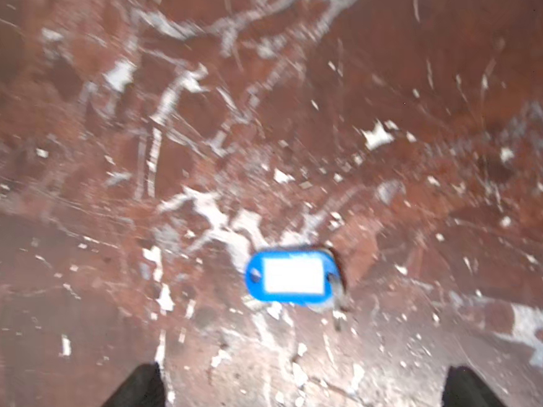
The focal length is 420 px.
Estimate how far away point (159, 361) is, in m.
0.23
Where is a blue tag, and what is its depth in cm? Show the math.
Position in the image: (294, 278)
Endpoints: (244, 277), (340, 277)
Size in pixels = 340 − 244 = 96 px
Real size ≈ 4.8 cm
Distance from the camera = focal length × real size / size in pixels = 420 × 4.8 / 96 = 21.0 cm
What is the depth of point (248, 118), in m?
0.21
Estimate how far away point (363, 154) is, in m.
0.19
